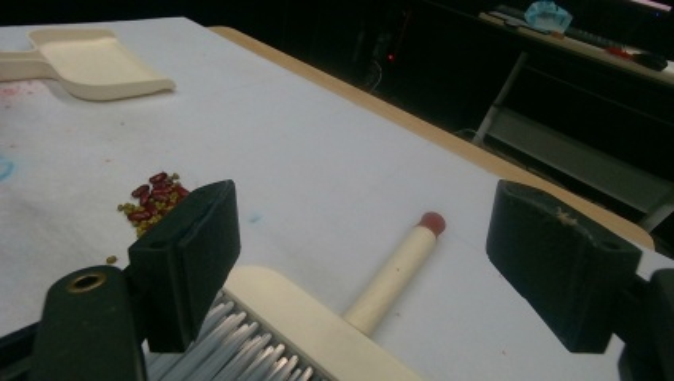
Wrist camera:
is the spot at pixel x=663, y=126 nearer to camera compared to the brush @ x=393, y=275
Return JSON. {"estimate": false}
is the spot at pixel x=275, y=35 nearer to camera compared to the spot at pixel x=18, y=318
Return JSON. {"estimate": false}
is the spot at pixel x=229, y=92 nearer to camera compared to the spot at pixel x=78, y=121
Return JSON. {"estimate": false}
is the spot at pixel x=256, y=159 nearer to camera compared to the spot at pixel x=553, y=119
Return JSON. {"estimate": true}
